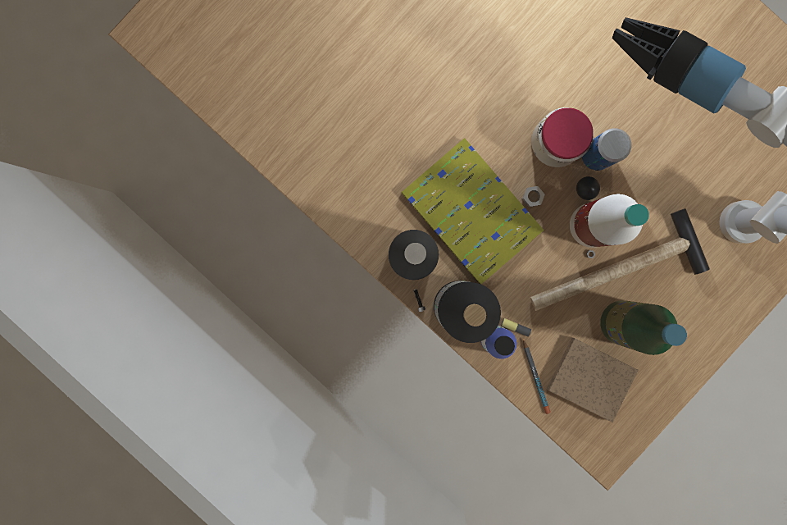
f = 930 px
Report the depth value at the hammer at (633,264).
5.1 ft
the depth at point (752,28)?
5.2 ft
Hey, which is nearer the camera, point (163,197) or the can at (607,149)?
the can at (607,149)
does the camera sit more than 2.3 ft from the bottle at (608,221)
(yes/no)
yes
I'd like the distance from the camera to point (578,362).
5.1 ft
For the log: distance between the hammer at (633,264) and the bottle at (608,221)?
0.7 ft
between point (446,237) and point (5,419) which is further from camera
point (5,419)
